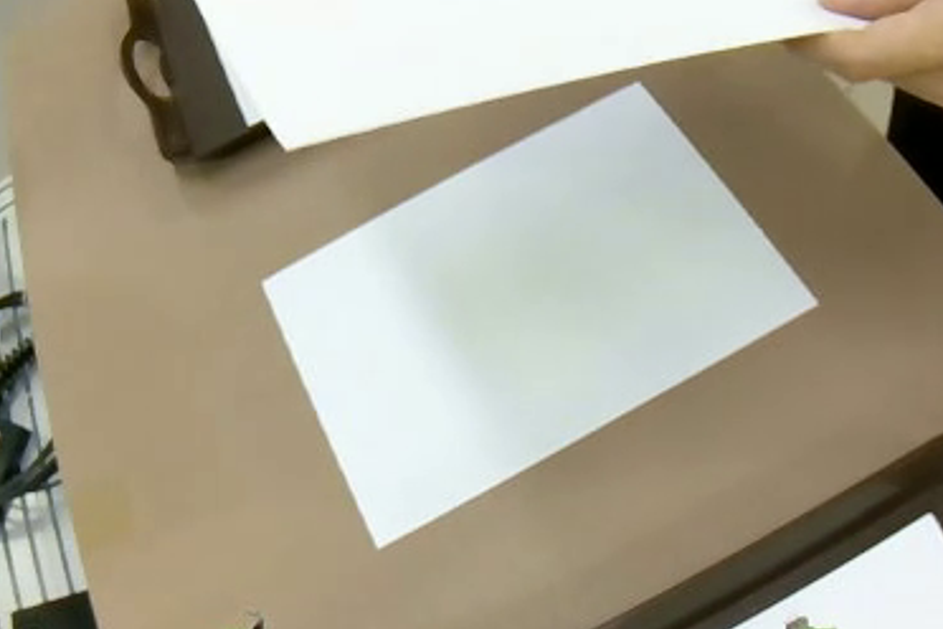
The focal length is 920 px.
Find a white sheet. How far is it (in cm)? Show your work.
Position in the image: (574, 275)
Endpoints: (318, 415), (728, 193)
Size in the image = √((728 - 318)² + (415 - 193)²) = 466 px
True size ≈ 25.8 cm
Distance from the camera = focal length × true size / size in the image = 920 × 25.8 / 466 = 50.9 cm
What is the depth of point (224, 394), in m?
0.52
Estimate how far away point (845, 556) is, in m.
0.41
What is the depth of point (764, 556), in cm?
41.4
